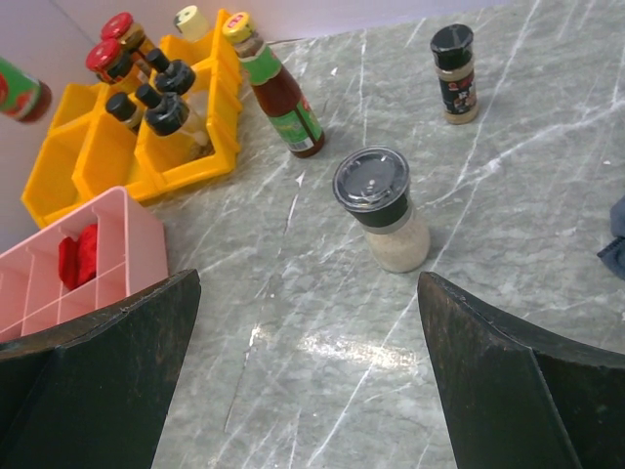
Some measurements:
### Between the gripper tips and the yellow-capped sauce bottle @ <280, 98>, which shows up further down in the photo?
the gripper tips

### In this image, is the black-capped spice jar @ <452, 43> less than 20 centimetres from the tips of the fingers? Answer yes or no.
no

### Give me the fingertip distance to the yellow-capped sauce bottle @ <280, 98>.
339 millimetres

